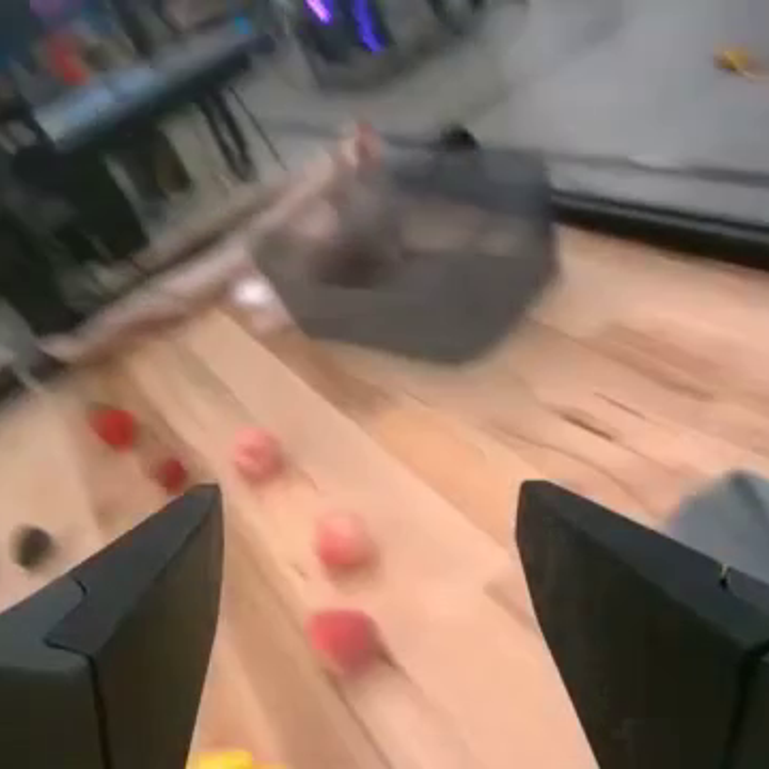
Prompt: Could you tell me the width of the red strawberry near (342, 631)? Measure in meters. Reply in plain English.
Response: The red strawberry near (342, 631) has a width of 0.029 m.

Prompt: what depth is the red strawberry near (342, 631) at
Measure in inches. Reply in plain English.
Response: The red strawberry near (342, 631) appears at a camera distance of 11.6 in.

